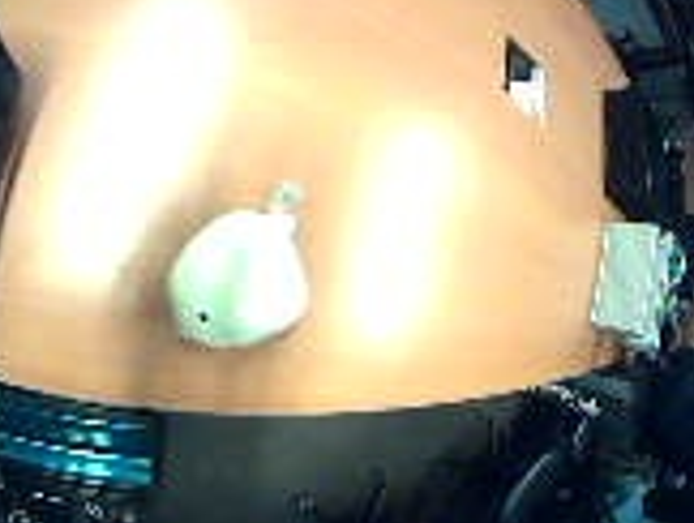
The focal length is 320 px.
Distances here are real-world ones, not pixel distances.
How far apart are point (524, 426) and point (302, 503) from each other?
171.1 centimetres

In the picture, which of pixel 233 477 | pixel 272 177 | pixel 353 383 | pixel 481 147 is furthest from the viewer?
pixel 233 477

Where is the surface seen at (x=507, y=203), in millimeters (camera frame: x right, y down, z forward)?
(314, -116, 578)

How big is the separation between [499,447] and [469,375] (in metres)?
1.956

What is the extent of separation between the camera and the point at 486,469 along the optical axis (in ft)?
6.173

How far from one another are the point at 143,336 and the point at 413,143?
0.443m

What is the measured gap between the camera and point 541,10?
658mm

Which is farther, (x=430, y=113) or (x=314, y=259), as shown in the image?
(x=430, y=113)

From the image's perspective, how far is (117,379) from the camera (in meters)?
0.293

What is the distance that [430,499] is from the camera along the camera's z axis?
5.379ft

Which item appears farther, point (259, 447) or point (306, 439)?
point (306, 439)

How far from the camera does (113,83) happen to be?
27.2 cm

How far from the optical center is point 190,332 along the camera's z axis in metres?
0.268

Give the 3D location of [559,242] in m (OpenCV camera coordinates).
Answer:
(0.519, -0.052, 0.688)

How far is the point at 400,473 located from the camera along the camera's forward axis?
4.938ft

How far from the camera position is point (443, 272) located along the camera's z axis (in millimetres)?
504

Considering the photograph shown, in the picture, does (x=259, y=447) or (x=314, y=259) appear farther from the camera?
(x=259, y=447)

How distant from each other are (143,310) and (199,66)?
283 millimetres

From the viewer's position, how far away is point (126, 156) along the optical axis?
28.9 centimetres

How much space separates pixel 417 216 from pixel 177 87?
363mm

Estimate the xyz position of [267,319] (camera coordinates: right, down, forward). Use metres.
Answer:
(-0.070, 0.050, 0.271)

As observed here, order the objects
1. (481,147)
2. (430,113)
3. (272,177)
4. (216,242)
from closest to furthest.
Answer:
1. (216,242)
2. (272,177)
3. (430,113)
4. (481,147)

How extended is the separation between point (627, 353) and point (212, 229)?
5.545 feet
